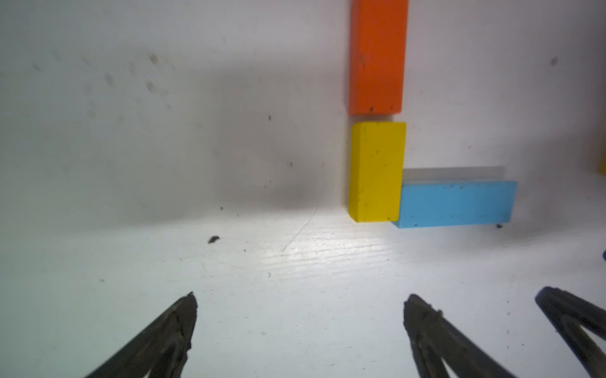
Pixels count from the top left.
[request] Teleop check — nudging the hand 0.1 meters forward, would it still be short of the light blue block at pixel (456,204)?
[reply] no
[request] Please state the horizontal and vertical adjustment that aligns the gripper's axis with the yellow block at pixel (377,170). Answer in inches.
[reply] It's 1.9 inches right and 1.4 inches up in the gripper's frame.
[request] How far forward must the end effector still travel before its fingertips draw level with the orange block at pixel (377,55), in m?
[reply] Approx. 0.077 meters.
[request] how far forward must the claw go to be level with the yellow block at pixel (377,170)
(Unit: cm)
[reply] Estimated 6.2 centimeters.
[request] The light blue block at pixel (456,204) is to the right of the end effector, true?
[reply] yes
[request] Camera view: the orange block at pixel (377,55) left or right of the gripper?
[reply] From what I can see, right.
